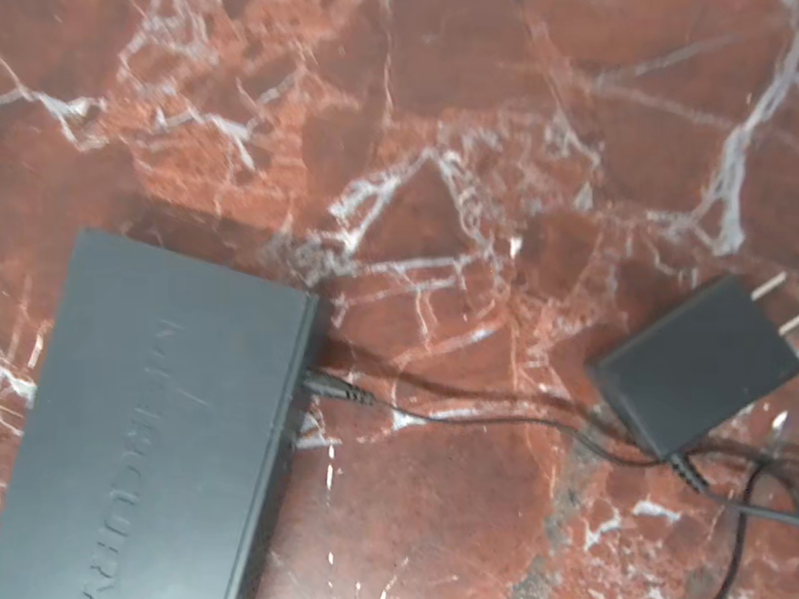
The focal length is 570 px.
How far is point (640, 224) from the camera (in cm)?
20.6
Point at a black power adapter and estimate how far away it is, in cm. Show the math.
Position in the image: (679, 379)
Edge pixels: (620, 420), (767, 318)
Size in pixels = sqrt((767 - 620)**2 + (420 - 318)**2) = 179 px
True size ~ 5.2 cm
Distance from the camera = focal length * true size / size in pixels = 570 * 5.2 / 179 = 16.6 cm
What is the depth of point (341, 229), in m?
0.230
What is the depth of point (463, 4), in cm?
22.5
